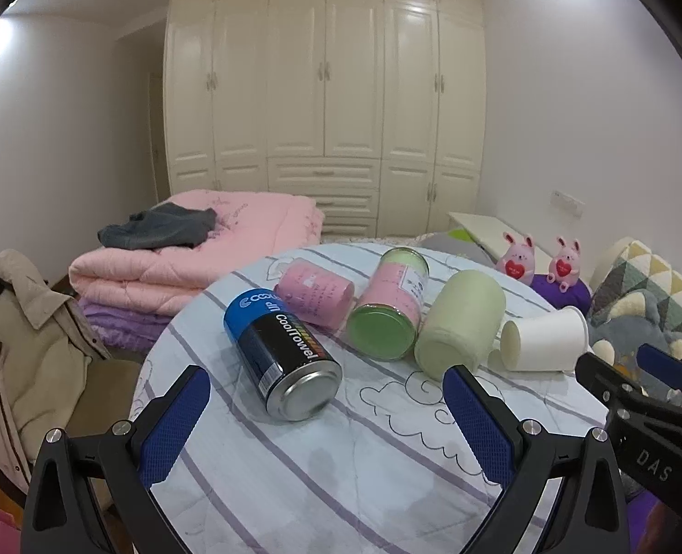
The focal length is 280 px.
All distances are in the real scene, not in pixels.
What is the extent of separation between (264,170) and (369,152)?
2.420 ft

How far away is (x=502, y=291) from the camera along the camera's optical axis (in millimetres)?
258

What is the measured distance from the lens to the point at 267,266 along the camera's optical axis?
41.9cm

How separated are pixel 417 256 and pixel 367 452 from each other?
230 millimetres

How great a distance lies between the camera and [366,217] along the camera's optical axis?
6.623ft

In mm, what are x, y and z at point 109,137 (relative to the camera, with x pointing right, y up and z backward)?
(-2299, 1451, -1863)

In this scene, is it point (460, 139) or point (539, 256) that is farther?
point (460, 139)

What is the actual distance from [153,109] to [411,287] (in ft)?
12.551

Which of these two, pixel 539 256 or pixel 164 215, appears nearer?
pixel 164 215

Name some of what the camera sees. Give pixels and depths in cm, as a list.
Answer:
- table (331,489): 14.9 cm

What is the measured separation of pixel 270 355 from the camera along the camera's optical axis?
189mm

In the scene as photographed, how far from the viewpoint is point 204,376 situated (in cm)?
10.0

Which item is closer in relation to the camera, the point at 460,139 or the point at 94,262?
the point at 94,262

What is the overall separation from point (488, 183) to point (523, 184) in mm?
414

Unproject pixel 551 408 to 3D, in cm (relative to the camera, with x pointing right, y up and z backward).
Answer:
(20.8, -12.5, -19.6)

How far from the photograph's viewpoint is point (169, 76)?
1388mm

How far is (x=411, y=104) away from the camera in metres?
1.634

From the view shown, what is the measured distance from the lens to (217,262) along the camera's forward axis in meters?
0.793
